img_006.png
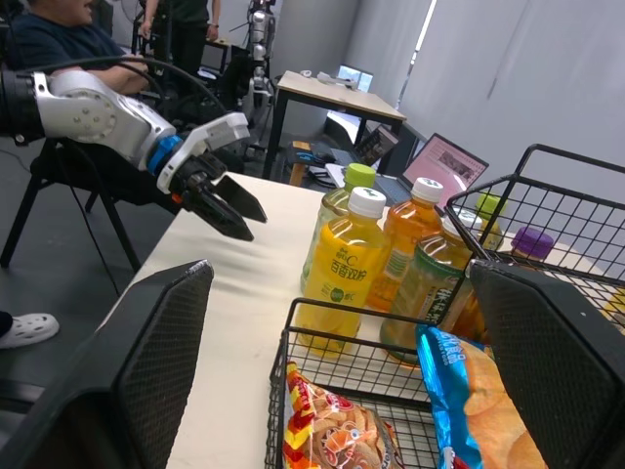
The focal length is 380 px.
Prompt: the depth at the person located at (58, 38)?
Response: 1037 mm

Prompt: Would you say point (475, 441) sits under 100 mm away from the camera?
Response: No

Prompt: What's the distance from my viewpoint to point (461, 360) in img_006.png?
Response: 270 mm

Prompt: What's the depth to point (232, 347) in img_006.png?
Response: 352 mm

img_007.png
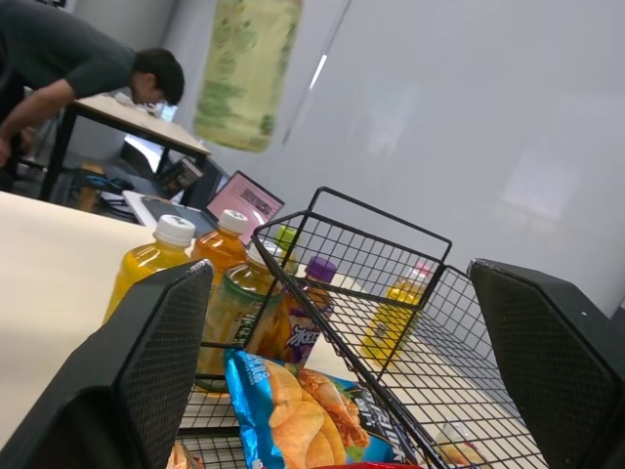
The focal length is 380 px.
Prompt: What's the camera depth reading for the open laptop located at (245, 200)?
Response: 1407 mm

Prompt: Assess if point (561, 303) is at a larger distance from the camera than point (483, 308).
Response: No

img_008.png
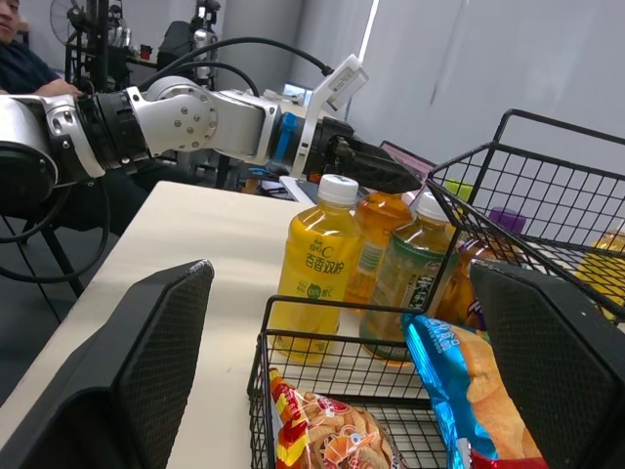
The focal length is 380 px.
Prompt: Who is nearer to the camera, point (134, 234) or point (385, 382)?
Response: Point (385, 382)

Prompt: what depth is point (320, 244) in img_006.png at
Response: 349 mm

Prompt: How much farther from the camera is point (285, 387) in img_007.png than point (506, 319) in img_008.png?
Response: 200 mm

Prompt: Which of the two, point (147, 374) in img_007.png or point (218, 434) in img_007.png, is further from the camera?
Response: Point (218, 434) in img_007.png

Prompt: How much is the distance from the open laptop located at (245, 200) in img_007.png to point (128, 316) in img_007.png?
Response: 1367 mm

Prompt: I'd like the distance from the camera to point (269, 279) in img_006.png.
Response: 450 mm

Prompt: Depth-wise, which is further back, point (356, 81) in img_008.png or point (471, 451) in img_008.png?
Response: Point (356, 81) in img_008.png

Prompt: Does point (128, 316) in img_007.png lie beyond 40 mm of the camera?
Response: Yes

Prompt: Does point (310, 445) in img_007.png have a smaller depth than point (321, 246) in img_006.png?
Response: Yes

